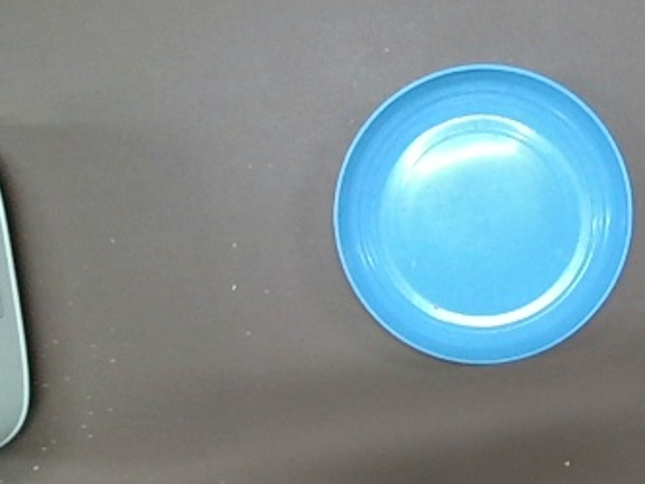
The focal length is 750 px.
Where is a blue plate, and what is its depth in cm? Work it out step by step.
Position in the image: (485, 196)
Edge pixels: (334, 214), (632, 214)
Size in pixels = 632 - 334 = 298 px
True size ≈ 19.9 cm
Distance from the camera = focal length · true size / size in pixels = 750 · 19.9 / 298 = 50.1 cm
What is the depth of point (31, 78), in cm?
51.0
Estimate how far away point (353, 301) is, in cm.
53.1
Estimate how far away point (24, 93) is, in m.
0.511
